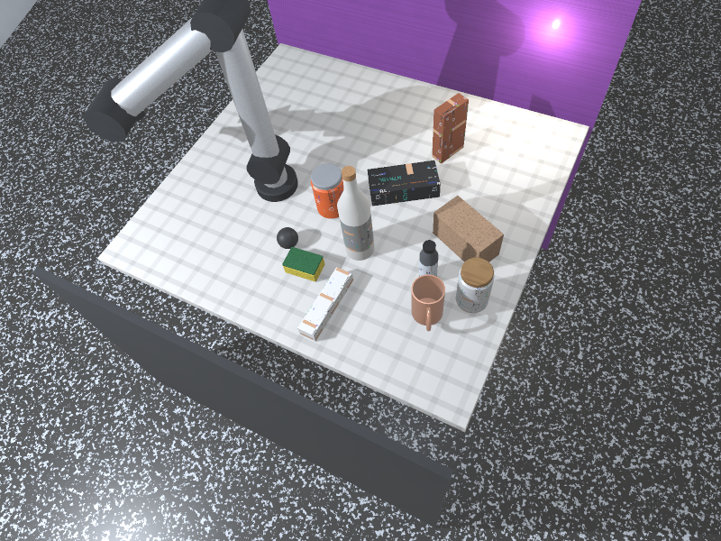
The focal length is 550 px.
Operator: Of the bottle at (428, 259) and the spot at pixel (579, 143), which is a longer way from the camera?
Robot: The spot at pixel (579, 143)
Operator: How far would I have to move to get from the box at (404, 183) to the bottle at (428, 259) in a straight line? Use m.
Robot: 0.29 m
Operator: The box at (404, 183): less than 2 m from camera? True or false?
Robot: True
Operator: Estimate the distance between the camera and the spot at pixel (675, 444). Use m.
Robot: 1.73 m
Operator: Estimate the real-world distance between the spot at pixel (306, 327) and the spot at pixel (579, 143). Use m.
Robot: 0.93 m
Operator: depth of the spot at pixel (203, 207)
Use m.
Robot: 1.55 m
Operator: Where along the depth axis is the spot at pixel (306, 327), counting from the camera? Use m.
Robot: 1.29 m
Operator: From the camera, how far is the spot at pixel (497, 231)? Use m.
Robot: 1.31 m
